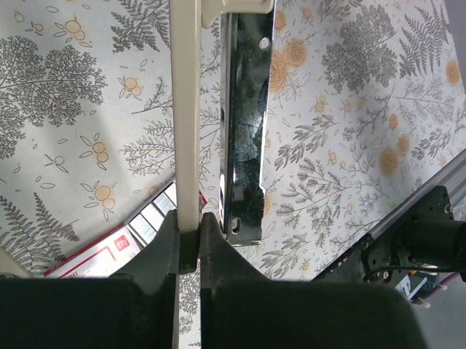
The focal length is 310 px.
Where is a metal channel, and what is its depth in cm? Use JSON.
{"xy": [246, 27], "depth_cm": 10.7}
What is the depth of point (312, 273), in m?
0.357
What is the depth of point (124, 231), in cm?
25.1
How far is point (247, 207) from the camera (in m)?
0.133
